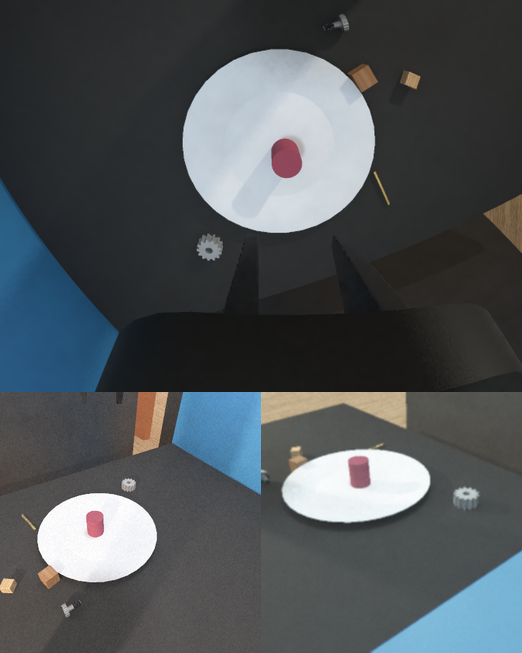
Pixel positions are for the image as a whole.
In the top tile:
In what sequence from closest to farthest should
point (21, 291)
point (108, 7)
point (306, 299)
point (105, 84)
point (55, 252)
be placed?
point (108, 7), point (105, 84), point (21, 291), point (55, 252), point (306, 299)

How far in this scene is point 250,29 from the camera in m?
0.367

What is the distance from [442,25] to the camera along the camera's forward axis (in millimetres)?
351

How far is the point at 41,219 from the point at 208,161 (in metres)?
0.362

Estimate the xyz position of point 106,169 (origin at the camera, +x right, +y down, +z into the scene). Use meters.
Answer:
(-0.244, -0.042, 0.457)

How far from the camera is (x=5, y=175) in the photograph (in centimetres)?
46.1

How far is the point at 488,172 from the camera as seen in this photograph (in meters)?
0.449

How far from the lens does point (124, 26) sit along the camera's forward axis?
36.1 centimetres

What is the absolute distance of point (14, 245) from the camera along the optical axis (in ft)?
1.528

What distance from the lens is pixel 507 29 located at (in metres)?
0.341

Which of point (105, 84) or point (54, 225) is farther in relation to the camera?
point (54, 225)

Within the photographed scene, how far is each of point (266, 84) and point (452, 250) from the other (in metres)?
0.696

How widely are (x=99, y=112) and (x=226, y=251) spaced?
0.302 metres

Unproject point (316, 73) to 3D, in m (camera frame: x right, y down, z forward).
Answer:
(0.071, -0.155, 0.381)

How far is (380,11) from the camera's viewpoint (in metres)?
0.351

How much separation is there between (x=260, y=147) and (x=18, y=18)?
44.3cm

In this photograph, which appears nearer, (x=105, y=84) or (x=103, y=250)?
(x=105, y=84)
